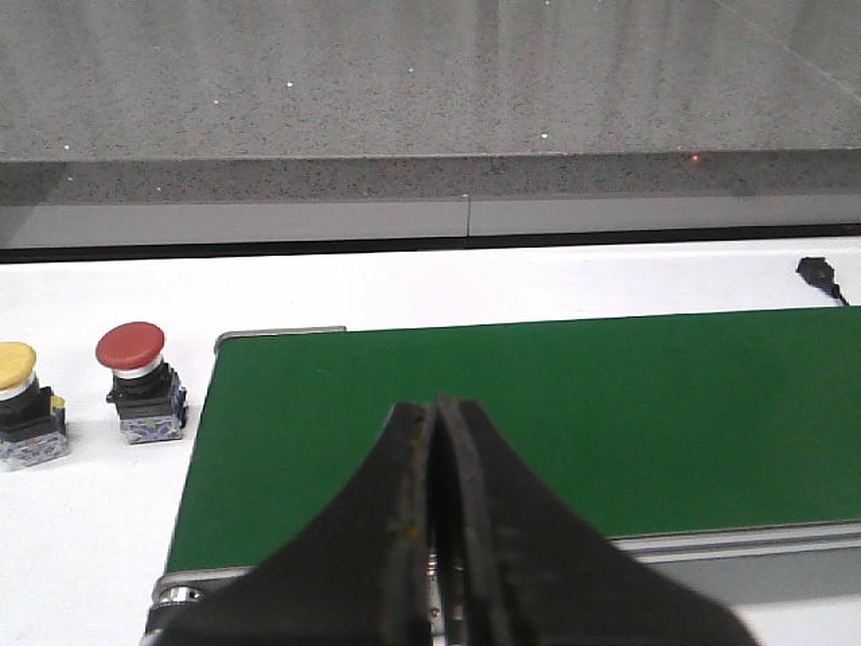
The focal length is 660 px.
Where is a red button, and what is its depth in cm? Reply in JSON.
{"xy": [129, 346], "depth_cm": 39.2}
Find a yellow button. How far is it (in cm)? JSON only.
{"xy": [16, 355], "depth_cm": 38.5}
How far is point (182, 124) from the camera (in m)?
0.575
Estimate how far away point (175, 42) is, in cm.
74.4
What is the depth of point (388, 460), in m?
0.094
